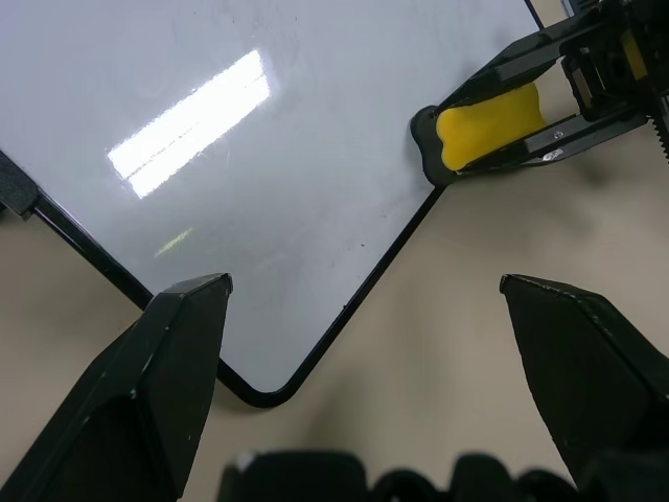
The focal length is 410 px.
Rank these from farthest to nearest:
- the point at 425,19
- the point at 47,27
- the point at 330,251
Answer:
the point at 425,19 → the point at 330,251 → the point at 47,27

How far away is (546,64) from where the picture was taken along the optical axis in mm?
154

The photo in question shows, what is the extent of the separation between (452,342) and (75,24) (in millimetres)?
148

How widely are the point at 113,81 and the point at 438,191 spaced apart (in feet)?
0.40

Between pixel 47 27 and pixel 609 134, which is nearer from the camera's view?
pixel 47 27

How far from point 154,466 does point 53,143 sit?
0.08 m

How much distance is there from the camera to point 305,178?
134mm

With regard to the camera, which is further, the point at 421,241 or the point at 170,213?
the point at 421,241

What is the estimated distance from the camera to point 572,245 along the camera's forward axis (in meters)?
0.18

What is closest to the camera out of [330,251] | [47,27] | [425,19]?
[47,27]

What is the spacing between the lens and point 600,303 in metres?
0.07

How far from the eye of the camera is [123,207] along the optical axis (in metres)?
0.10

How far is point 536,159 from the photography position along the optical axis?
15.6 centimetres

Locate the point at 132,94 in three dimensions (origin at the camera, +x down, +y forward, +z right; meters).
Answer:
(-0.041, 0.106, -0.053)

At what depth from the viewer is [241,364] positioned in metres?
0.12

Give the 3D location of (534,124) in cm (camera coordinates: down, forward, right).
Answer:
(-5.1, 16.3, 8.0)

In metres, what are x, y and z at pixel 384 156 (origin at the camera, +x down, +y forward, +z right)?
(-0.036, 0.154, 0.019)

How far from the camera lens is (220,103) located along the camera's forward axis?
0.393 feet

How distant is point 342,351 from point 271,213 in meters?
0.05

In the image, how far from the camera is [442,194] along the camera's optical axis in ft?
0.57

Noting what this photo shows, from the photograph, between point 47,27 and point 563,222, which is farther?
point 563,222
